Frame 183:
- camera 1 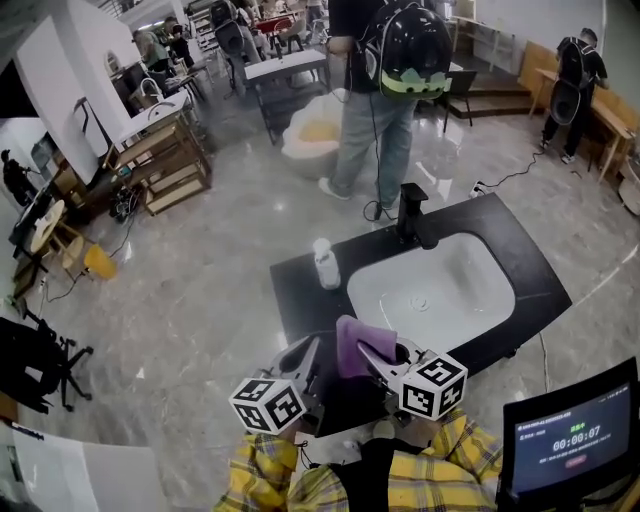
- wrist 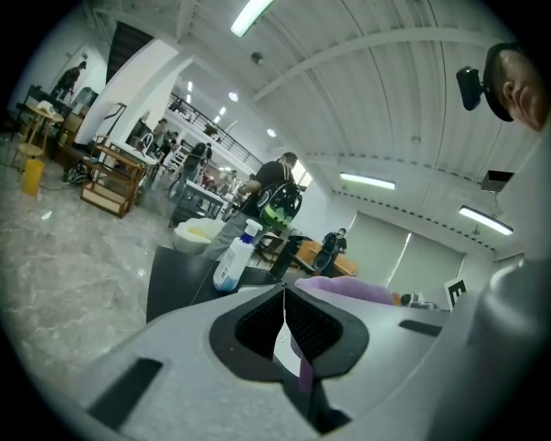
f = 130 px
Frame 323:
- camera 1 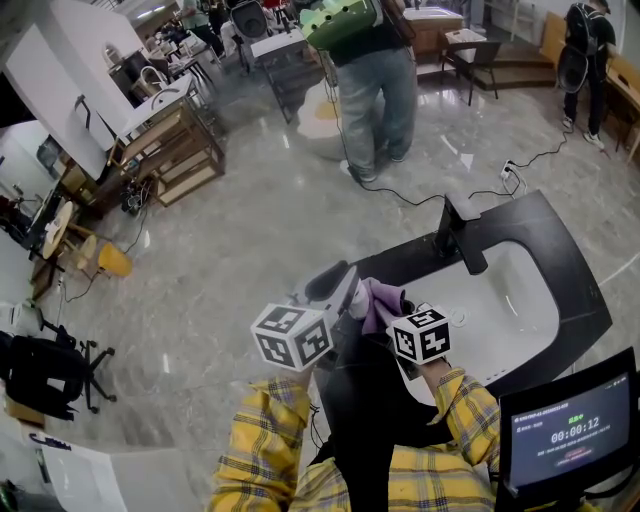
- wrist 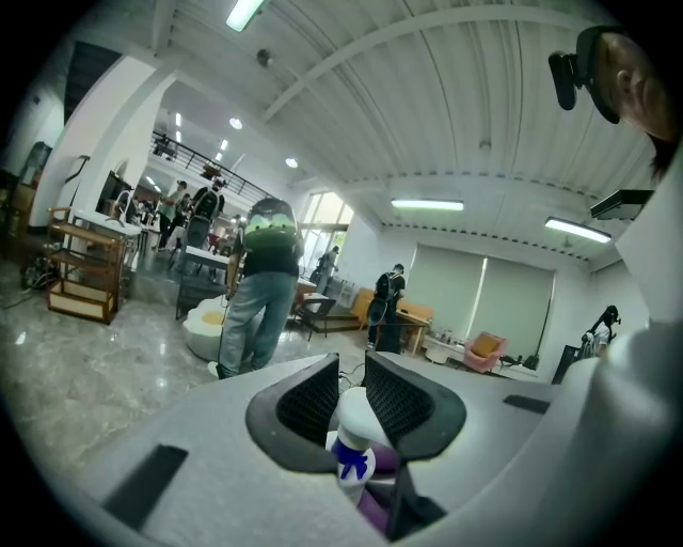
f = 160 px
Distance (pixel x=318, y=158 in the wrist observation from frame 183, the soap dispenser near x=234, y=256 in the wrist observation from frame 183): 11 feet.
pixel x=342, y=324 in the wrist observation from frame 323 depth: 10 feet.
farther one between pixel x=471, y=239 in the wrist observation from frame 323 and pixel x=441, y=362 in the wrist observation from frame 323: Pixel x=471, y=239 in the wrist observation from frame 323.
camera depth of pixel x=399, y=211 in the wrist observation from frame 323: 12 feet.
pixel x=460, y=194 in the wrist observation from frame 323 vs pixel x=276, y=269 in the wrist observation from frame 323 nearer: Pixel x=276, y=269 in the wrist observation from frame 323.
